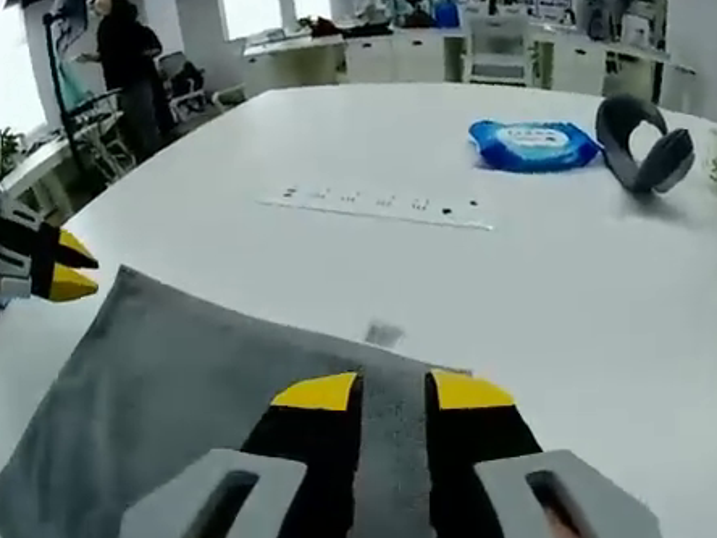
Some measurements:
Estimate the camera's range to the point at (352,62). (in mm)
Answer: Roughly 2329 mm.
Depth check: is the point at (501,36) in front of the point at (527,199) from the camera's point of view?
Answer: No
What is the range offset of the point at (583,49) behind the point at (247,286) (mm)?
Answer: My estimate is 1283 mm.
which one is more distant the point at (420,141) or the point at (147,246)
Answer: That's the point at (420,141).
